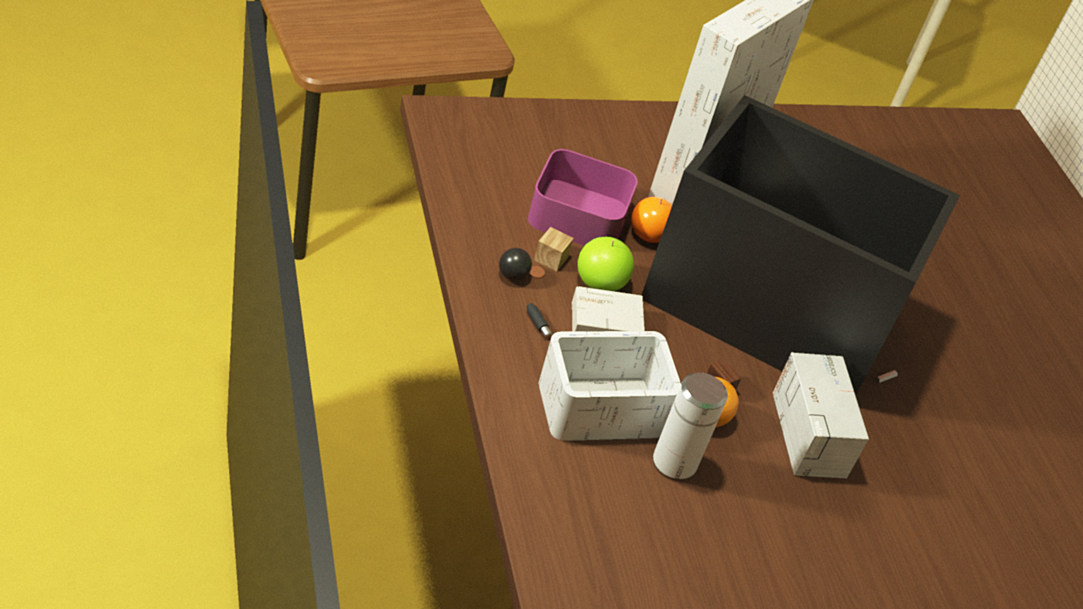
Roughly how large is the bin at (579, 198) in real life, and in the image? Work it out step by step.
Physical span ~ 13.3 cm
Opposite edges: (536, 184), (627, 214)
Span in pixels = sqrt((627 - 536)**2 + (214 - 184)**2) = 96 px
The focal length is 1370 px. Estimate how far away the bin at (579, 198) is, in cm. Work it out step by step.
Depth = focal length * physical span / span in pixels = 1370 * 13.3 / 96 = 189.8 cm
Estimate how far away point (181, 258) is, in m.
2.771
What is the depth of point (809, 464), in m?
1.606
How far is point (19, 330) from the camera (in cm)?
256.1
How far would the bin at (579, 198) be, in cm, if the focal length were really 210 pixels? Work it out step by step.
Depth = focal length * physical span / span in pixels = 210 * 13.3 / 96 = 29.1 cm
